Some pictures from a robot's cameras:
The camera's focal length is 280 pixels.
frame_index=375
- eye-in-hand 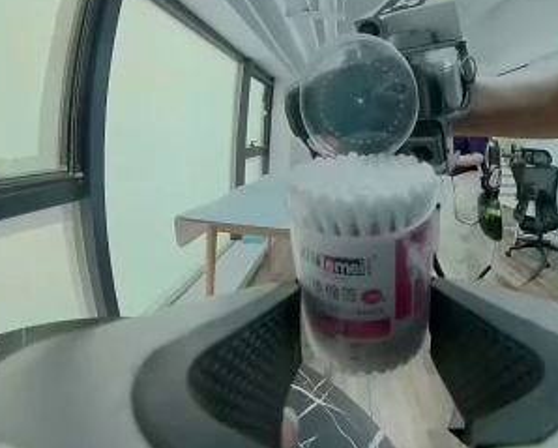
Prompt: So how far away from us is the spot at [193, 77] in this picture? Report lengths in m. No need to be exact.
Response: 1.7 m

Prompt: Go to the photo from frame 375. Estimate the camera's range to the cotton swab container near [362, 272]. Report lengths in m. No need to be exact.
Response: 0.1 m

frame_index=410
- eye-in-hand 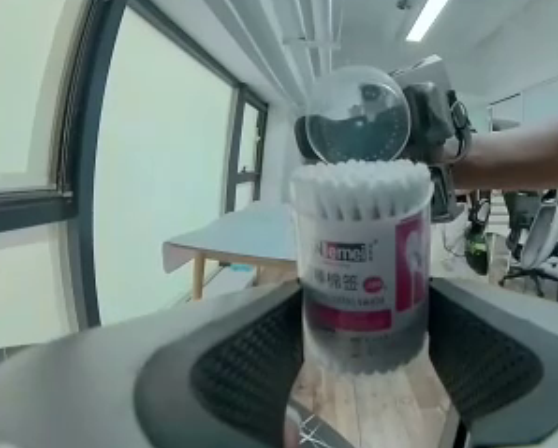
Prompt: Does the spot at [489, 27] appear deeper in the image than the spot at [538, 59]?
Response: yes

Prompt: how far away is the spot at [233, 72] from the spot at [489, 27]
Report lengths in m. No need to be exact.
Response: 3.8 m

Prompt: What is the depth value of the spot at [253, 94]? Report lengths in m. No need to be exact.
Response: 2.8 m

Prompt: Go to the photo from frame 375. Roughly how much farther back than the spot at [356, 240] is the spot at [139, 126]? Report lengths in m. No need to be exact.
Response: 1.3 m

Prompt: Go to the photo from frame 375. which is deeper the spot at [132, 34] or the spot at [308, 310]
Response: the spot at [132, 34]

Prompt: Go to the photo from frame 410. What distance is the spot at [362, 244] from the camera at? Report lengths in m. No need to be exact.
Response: 0.1 m

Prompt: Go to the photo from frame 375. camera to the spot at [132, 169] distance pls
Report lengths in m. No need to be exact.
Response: 1.4 m

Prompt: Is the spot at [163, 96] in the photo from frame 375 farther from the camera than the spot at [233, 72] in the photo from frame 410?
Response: no

